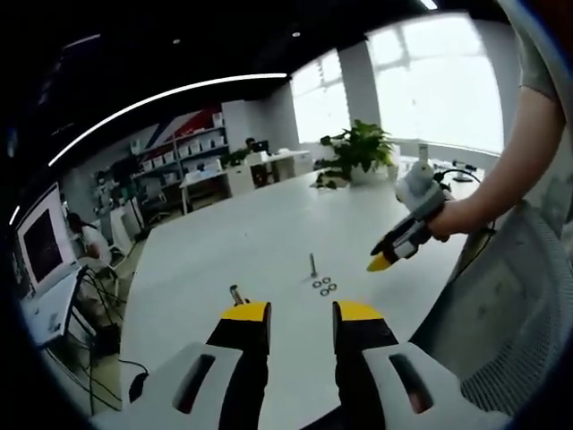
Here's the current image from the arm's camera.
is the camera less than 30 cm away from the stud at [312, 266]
no
